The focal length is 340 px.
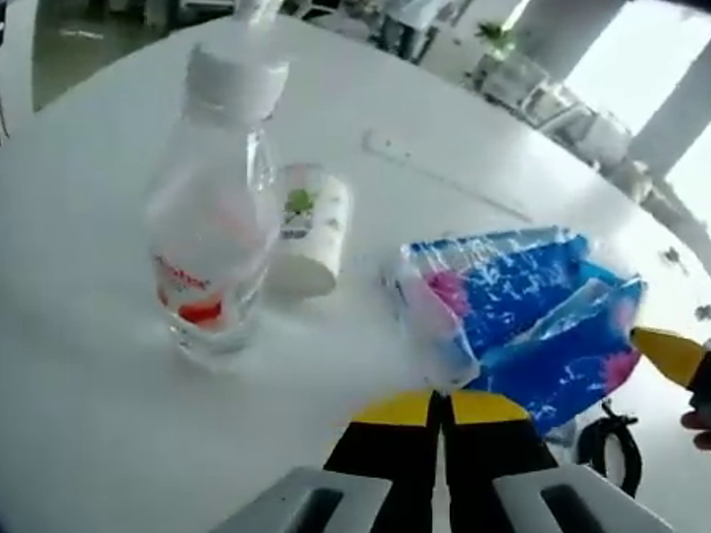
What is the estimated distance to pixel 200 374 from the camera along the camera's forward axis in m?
0.189

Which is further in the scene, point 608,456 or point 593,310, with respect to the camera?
point 608,456

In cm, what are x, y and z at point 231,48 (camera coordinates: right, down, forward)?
(-25.4, -38.9, 49.9)

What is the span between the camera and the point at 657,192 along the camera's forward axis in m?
1.546

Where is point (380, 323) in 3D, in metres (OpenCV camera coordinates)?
(0.019, 0.045, 0.261)

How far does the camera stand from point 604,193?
0.834 metres

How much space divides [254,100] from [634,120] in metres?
3.575

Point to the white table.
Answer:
(67, 332)

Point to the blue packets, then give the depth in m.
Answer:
[518,309], 0.134 m

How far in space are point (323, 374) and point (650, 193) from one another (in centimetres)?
238.4

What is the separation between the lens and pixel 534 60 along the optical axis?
4.000 metres

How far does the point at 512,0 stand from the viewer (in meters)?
3.581

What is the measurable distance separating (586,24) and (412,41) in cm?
321.1

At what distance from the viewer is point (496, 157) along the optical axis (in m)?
0.590

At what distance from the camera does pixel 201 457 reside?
0.515ft

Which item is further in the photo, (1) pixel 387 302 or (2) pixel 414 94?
(2) pixel 414 94

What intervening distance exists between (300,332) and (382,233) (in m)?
0.141

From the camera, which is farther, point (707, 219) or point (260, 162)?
point (707, 219)

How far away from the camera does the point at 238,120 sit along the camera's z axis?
0.285ft
